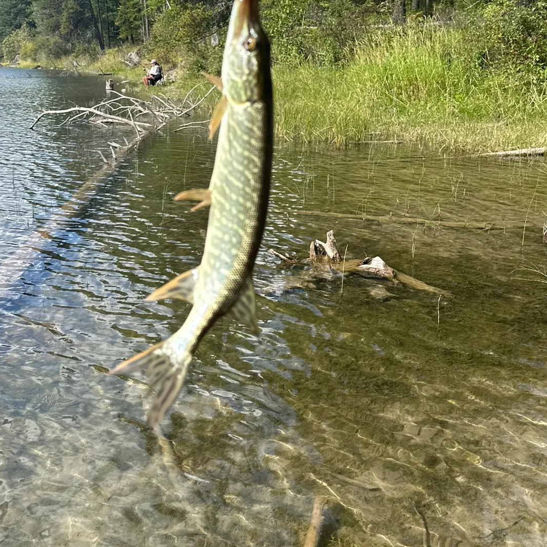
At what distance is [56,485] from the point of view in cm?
432

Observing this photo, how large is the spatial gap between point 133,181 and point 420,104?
32.0ft

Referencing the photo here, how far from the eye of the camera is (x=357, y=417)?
5.13m

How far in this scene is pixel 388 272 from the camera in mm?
7983

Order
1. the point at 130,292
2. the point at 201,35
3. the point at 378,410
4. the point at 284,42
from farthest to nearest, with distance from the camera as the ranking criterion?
the point at 201,35, the point at 284,42, the point at 130,292, the point at 378,410

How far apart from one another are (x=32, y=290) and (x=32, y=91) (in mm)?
41986

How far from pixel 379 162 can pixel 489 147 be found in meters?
2.98

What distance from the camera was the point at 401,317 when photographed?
703 centimetres

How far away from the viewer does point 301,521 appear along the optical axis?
3995 mm

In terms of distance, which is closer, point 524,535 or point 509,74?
point 524,535

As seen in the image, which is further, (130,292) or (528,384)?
(130,292)

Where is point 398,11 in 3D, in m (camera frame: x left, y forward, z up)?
(-5.44, 27.12, 11.40)

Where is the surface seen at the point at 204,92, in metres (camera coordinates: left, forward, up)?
(3.32, 29.52, 8.63)

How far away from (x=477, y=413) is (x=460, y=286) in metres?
2.96

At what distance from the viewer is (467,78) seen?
19.3m

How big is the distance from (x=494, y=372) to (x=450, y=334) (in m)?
0.84

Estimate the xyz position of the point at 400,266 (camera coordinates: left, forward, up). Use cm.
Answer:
(-175, 864, 10)

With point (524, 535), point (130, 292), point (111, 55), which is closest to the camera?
point (524, 535)

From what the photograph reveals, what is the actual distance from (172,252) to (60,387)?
13.1 feet

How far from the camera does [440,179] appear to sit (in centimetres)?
1373

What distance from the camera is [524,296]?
7.60 m

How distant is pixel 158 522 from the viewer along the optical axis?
3.98 m

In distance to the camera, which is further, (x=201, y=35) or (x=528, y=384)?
(x=201, y=35)
